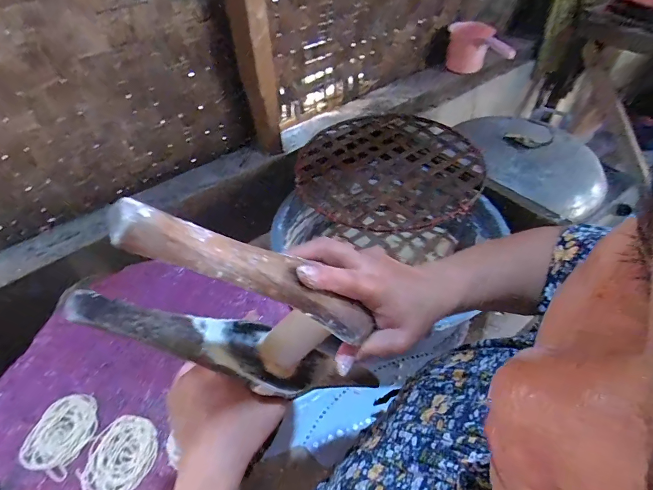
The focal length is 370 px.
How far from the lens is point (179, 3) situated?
684mm

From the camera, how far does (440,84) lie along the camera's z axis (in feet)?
3.912

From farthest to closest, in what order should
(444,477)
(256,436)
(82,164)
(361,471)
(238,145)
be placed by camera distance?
1. (238,145)
2. (82,164)
3. (361,471)
4. (256,436)
5. (444,477)

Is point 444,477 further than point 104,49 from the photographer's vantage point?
No

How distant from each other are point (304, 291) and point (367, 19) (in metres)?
0.999

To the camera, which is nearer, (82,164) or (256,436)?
(256,436)

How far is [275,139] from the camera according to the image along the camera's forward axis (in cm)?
95.3

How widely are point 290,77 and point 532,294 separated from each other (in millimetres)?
849

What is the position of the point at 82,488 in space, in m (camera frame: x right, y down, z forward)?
(-0.249, 0.248, 0.381)

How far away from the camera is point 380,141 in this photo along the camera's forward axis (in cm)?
84.0

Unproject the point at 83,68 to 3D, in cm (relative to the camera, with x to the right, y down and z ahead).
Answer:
(-42.9, -31.1, 66.0)

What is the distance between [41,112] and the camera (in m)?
0.658

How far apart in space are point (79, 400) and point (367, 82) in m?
1.081

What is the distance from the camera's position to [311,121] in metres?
1.045

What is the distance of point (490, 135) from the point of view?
3.047 feet

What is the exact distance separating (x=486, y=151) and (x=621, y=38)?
81.3cm

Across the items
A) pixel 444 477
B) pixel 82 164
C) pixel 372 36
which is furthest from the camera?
pixel 372 36

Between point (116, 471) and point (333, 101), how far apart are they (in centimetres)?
106.5

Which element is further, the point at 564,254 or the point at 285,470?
the point at 285,470

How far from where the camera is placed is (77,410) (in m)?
0.434

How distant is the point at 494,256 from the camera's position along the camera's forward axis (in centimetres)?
35.4

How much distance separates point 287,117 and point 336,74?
18.4 centimetres

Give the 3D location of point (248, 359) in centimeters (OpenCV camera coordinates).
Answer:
(-5.7, 8.4, 27.3)
